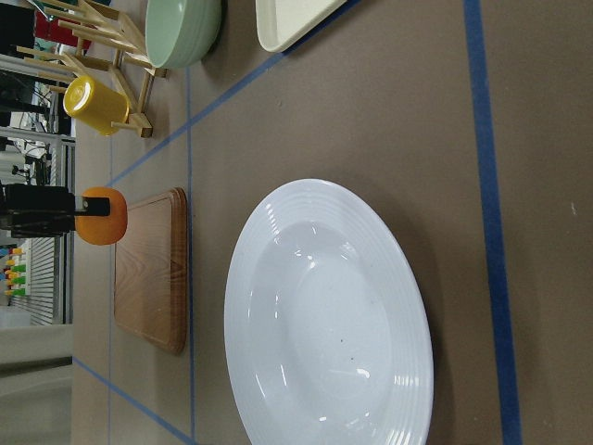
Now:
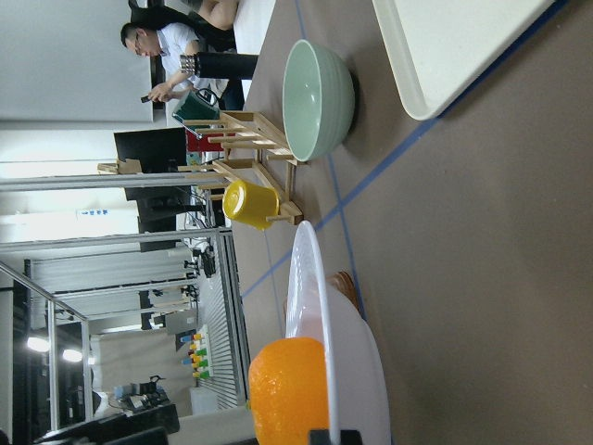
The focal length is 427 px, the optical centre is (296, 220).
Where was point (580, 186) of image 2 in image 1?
[367, 130]
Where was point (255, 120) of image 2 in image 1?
[119, 19]
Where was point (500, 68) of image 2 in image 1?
[337, 20]
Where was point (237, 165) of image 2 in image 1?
[91, 64]
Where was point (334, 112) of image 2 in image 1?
[195, 24]
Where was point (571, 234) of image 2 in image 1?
[353, 167]
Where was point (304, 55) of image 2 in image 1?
out of view
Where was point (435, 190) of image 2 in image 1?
[269, 119]
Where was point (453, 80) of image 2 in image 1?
[302, 21]
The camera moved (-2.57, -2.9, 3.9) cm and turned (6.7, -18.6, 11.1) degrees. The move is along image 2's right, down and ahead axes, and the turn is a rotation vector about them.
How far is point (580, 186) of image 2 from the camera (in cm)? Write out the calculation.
Match in image 1: (367, 130)
Lens distortion: small
Without the rotation = (367, 130) rotated by (-6.7, 18.6, -11.1) degrees = (503, 147)
Parallax in x = 503 - 580 = -77 px
Pixels from centre = 503 - 296 = 207 px
Depth = (focal length * move right - pixels from centre * move ahead) / parallax = (427 * (-2.57) - 207 * 3.9) / (-77) = (-1097.39 - 807.3) / (-77) = -1904.69 / (-77) = 24.7 cm
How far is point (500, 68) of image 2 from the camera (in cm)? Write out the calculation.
Match in image 1: (337, 20)
Lens distortion: small
Without the rotation = (337, 20) rotated by (-6.7, 18.6, -11.1) degrees = (443, 48)
Parallax in x = 443 - 500 = -57 px
Pixels from centre = 443 - 296 = 147 px
Depth = (focal length * move right - pixels from centre * move ahead) / parallax = (427 * (-2.57) - 147 * 3.9) / (-57) = (-1097.39 - 573.3) / (-57) = -1670.69 / (-57) = 29.3 cm
